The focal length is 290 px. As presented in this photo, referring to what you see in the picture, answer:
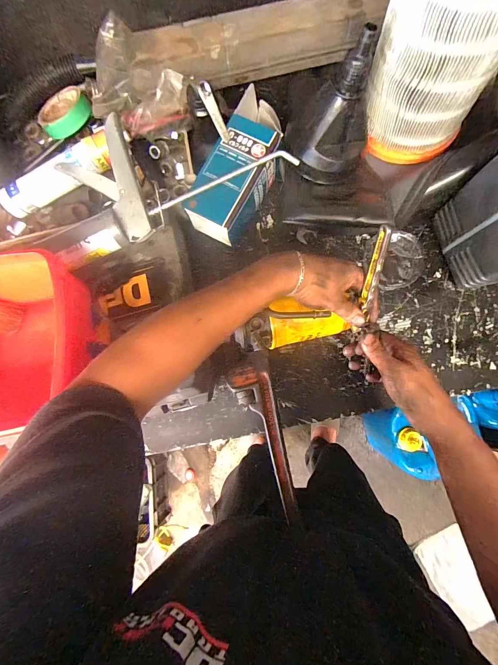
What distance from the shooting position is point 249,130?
456 mm

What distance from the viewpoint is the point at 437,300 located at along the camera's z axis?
47.2 cm

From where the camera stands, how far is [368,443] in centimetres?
129.4

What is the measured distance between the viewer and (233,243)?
50.7 cm

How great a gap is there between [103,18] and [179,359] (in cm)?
55.9

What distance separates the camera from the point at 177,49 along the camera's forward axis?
0.426m

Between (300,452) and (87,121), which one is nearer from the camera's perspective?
(87,121)

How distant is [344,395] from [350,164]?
35.3 cm

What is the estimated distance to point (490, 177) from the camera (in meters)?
0.346

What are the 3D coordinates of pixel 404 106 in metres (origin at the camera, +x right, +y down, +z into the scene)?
(0.214, -0.309, 0.399)

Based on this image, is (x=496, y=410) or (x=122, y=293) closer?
(x=122, y=293)

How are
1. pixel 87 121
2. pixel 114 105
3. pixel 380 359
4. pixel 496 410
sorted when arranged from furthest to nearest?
pixel 496 410, pixel 87 121, pixel 114 105, pixel 380 359

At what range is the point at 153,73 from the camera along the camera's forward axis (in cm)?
43.0

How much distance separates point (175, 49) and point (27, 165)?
333 millimetres

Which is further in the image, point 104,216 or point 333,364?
point 333,364

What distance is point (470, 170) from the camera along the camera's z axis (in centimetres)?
38.2

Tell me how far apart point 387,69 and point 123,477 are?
1.833 ft

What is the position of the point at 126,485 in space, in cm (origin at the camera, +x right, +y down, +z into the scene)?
(-10.0, 12.6, 23.7)

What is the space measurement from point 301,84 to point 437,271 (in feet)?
1.356

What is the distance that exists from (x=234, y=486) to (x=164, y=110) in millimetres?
724

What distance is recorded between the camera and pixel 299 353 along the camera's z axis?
1.571 ft

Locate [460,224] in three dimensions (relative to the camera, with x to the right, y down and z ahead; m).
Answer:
(0.299, -0.152, 0.411)

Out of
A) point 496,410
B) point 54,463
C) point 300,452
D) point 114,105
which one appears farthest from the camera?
point 300,452
